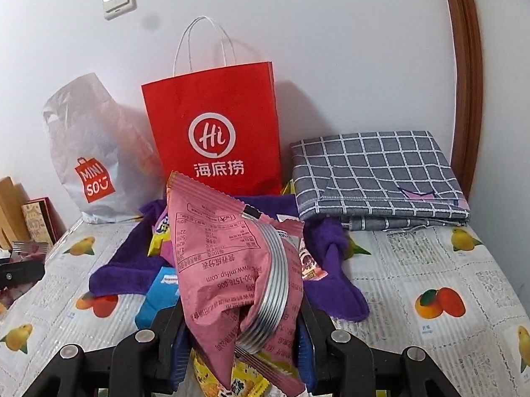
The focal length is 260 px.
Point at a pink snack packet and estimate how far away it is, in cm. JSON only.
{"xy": [229, 271], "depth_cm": 8.7}
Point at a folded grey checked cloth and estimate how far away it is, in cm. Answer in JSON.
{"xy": [376, 178], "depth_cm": 43.1}
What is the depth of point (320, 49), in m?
0.433
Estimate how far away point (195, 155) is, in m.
0.461
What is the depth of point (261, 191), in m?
0.483
